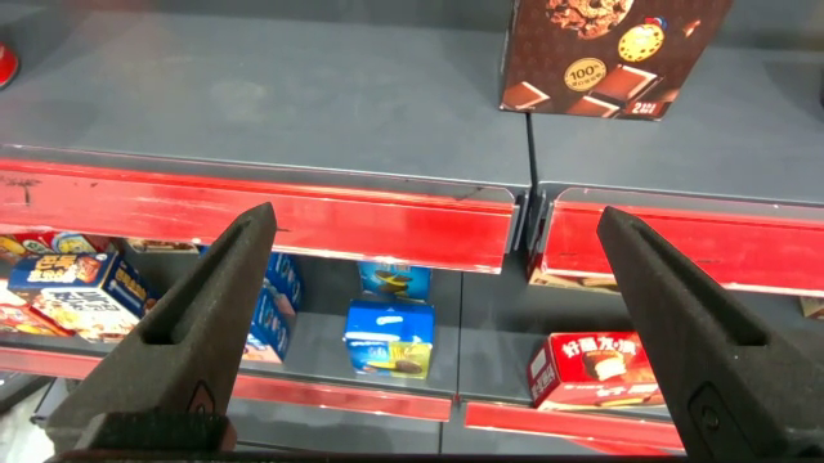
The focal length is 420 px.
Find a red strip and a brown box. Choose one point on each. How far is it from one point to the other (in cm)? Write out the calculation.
Red strip: pixel (39, 362), depth ≈ 57.6 cm
Brown box: pixel (601, 53), depth ≈ 19.9 cm
Offset in the image plane ≈ 65.0 cm
Depth offset = 57.6 - 19.9 = 37.7 cm
Distance = √(offset in the image plane² + depth offset²) = √(65.0² + 37.7²) = 75.1 cm
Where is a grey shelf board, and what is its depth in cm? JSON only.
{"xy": [341, 89], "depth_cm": 24.7}
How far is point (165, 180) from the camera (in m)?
0.212
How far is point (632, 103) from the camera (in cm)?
21.9
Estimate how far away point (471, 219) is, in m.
0.205
